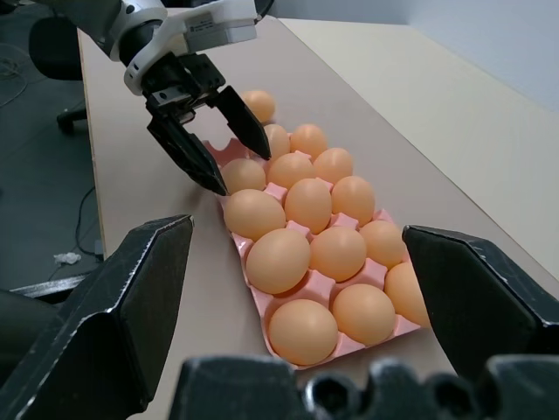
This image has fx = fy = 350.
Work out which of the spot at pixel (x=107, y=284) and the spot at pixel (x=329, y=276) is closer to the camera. spot at pixel (x=107, y=284)
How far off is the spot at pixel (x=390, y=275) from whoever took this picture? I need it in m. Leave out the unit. 0.252
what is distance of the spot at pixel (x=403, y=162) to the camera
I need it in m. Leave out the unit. 0.422
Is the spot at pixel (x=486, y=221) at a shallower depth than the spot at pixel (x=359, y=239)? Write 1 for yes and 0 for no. 0
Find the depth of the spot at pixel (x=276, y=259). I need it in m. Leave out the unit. 0.224
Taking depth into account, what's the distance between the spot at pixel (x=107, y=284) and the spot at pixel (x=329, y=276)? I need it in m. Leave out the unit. 0.201
